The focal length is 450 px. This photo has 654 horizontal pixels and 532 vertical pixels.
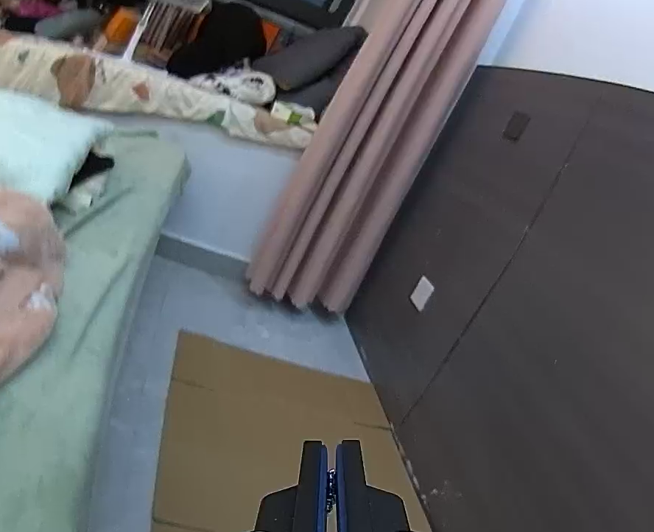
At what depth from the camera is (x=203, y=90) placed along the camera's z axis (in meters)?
1.509

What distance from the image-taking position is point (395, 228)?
173.8 centimetres

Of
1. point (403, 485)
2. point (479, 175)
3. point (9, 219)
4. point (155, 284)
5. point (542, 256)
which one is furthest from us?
point (155, 284)

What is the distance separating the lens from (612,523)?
1.901 feet

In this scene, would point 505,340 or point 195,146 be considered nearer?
point 505,340

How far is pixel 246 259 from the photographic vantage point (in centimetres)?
174.1

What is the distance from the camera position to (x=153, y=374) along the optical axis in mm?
1075

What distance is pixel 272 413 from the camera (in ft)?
3.775

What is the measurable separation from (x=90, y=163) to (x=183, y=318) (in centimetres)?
71.8

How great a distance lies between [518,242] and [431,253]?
391 mm

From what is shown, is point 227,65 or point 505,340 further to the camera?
point 227,65

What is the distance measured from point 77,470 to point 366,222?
1413 mm

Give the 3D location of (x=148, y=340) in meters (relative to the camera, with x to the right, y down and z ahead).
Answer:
(-0.502, 0.199, 1.194)

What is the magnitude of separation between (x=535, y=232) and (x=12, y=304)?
1080mm

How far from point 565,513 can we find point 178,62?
6.018 ft

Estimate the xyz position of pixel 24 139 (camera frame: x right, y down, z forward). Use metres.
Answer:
(-0.490, -0.228, 0.608)

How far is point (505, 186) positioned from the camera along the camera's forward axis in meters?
1.218

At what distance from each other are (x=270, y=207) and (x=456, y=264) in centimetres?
72.6

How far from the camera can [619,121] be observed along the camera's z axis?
0.888 m

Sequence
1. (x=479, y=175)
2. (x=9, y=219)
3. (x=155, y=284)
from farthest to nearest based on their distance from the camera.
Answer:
(x=155, y=284) > (x=479, y=175) > (x=9, y=219)

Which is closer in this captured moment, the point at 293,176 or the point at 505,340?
the point at 505,340

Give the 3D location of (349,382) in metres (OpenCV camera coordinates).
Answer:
(0.075, 0.382, 1.464)

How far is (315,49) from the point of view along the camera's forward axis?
1.744 m
